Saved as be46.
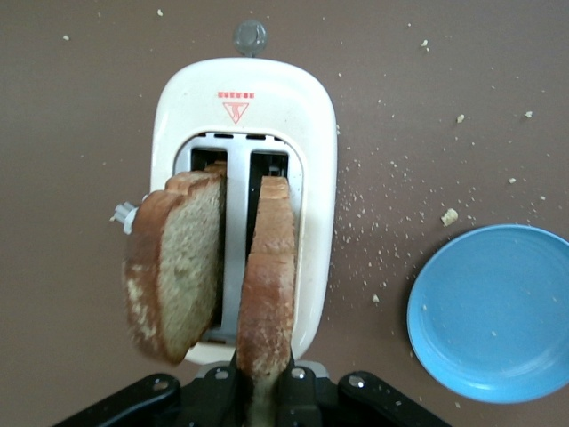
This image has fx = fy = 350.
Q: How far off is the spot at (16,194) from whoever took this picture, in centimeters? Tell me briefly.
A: It's roughly 42.2 centimetres from the lens.
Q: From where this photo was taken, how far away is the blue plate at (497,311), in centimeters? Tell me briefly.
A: Looks like 38.1 centimetres.
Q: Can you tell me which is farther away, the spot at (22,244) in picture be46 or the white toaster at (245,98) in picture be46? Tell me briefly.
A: Probably the spot at (22,244) in picture be46.
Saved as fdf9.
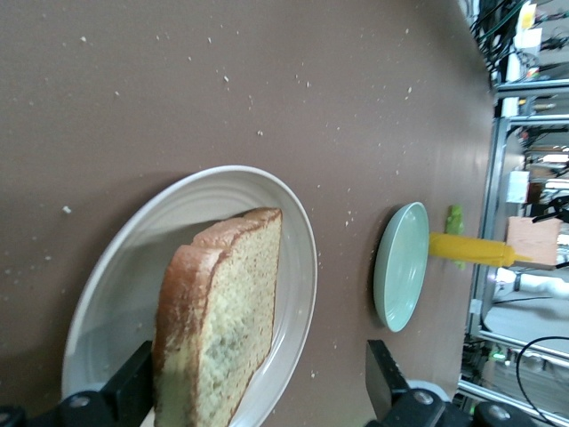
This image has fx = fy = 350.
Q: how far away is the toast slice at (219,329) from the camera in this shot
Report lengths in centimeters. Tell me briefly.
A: Approximately 15.9 centimetres.
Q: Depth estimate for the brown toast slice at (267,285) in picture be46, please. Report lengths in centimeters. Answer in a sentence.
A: The brown toast slice at (267,285) in picture be46 sits about 11.0 centimetres away.
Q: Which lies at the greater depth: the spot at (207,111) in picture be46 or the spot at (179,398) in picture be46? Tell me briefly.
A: Looks like the spot at (207,111) in picture be46.
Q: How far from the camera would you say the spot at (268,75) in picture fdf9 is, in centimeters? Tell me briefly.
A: Estimated at 25.9 centimetres.
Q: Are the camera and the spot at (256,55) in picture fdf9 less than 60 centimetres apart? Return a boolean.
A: True
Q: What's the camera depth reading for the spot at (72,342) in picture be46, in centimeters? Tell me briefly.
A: I'd estimate 44.5 centimetres.
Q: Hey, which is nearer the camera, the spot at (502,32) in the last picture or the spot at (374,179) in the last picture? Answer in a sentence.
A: The spot at (374,179) in the last picture is nearer the lens.
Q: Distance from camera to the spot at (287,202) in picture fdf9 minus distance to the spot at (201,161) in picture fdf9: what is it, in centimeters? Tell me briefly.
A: I'd say 4.9 centimetres.
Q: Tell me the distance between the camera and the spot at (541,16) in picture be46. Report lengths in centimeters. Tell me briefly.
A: 34.2 centimetres from the camera.
